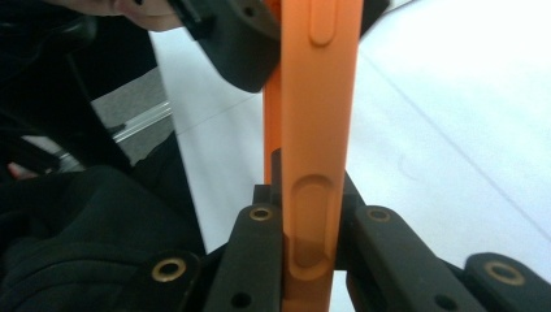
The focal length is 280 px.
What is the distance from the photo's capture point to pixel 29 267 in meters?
0.17

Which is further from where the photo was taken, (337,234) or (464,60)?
(464,60)

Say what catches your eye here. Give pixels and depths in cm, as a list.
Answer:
- case (316, 130): 5.8 cm

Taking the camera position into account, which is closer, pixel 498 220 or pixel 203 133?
pixel 498 220

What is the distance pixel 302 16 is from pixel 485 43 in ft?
0.91

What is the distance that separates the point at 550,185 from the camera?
0.18 m

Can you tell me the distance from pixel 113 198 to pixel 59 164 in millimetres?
1483

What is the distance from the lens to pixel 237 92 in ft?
0.96

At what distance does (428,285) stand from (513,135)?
8.32 inches

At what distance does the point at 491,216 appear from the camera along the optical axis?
17.8 cm

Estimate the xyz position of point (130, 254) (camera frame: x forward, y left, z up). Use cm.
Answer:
(19.8, 10.2, -7.0)

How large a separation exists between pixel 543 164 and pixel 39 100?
497 mm

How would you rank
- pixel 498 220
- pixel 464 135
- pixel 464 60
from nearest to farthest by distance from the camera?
pixel 498 220 → pixel 464 135 → pixel 464 60

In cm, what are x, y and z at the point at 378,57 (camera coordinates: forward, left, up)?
(26.9, -9.9, 9.3)

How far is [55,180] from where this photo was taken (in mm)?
286

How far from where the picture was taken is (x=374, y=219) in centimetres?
7.2

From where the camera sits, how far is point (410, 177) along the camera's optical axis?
204 millimetres

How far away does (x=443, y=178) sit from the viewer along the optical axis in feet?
0.65
